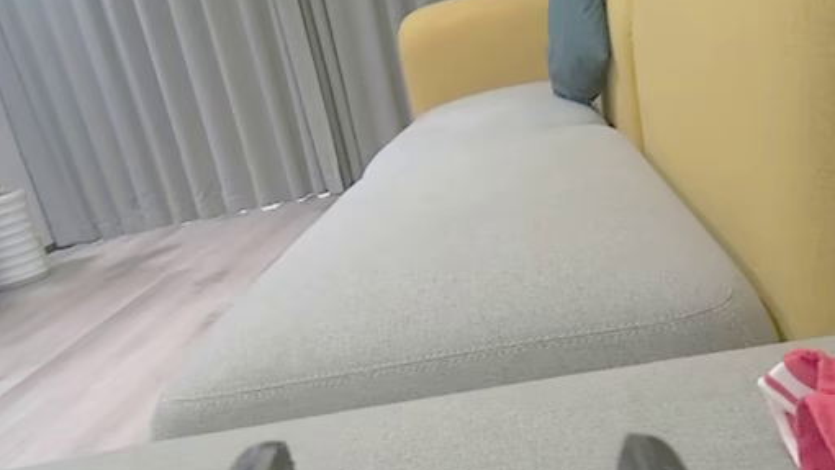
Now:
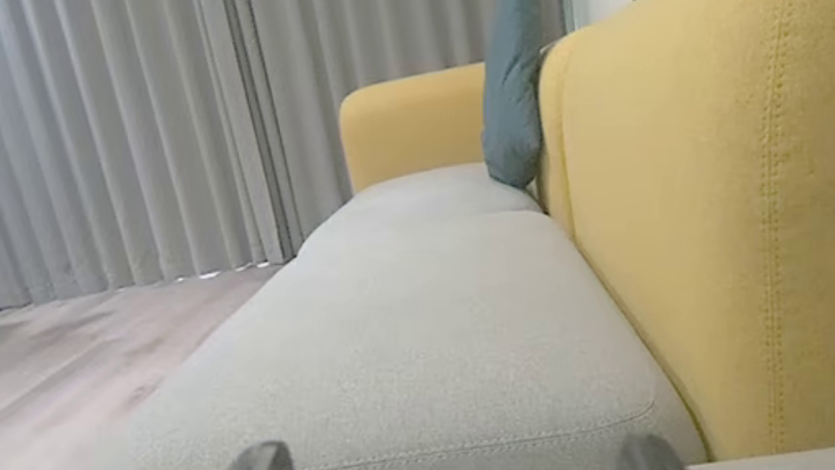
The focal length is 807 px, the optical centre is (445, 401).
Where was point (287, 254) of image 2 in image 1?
[347, 183]
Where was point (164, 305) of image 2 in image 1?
[229, 236]
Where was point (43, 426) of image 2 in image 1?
[121, 352]
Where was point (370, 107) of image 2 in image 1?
[430, 26]
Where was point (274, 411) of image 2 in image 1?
[357, 311]
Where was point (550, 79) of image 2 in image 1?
out of view
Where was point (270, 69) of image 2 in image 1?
out of view
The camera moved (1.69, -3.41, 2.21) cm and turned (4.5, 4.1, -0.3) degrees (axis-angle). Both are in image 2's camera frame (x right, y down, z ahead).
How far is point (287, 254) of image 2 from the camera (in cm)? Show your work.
Same point in image 1: (347, 183)
Lens distortion: small
With the camera's turn undone = (347, 183) rotated by (-4.5, -4.1, 0.3) degrees = (291, 247)
Shift in y = 247 - 254 = -7 px, too small to triangulate
Depth: about 382.1 cm
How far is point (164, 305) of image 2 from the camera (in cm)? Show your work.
Same point in image 1: (229, 236)
Lens distortion: small
With the camera's turn undone = (229, 236) rotated by (-4.5, -4.1, 0.3) degrees = (170, 297)
Shift in y = 297 - 305 = -8 px, too small to triangulate
Depth: about 326.2 cm
